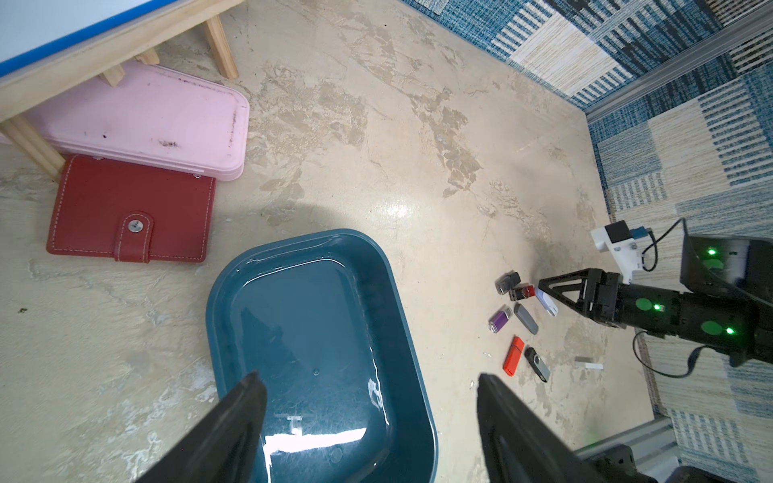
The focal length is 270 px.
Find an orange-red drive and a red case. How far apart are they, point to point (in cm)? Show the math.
Orange-red drive: at (516, 349), depth ≈ 41.7 cm
Red case: at (130, 212), depth ≈ 22.5 cm
Gap in the image plane ≈ 46.1 cm
Depth gap = 41.7 − 22.5 = 19.2 cm
Distance = √(gap in the image plane² + depth gap²) = √(46.1² + 19.2²) = 49.9 cm
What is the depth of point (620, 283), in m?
0.390
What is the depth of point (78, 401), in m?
0.200
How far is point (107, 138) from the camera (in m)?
0.220
